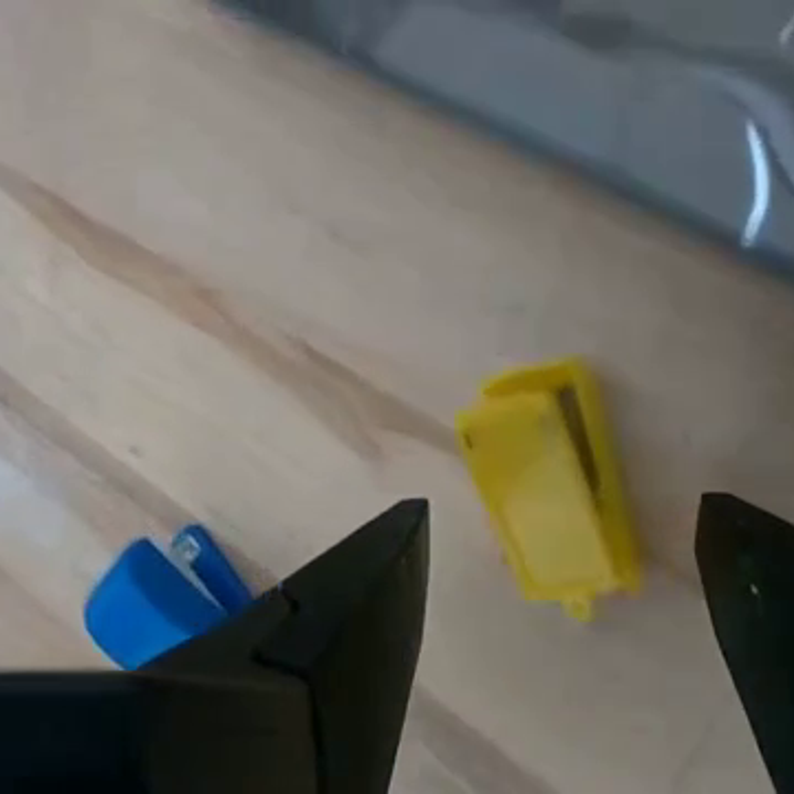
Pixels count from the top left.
The gripper should point straight at the yellow stapler at [552, 479]. How far must it move in each in-plane direction? No need to be exact.
Adjust 2 millimeters to the left and 9 millimeters up.
